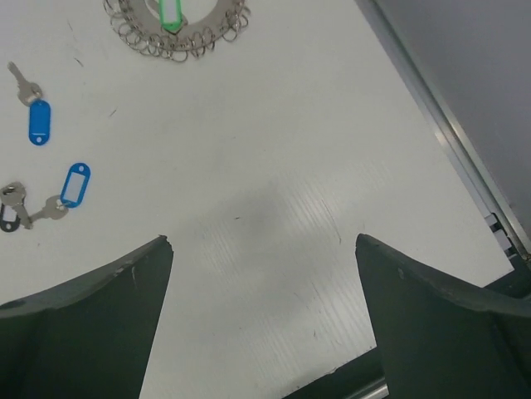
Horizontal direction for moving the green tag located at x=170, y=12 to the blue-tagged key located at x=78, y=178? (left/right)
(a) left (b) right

a

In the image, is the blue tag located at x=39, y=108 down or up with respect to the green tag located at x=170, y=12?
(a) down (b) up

a

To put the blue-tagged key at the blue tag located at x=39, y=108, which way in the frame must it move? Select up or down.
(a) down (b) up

b

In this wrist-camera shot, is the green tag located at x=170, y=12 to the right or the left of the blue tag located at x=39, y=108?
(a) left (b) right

b

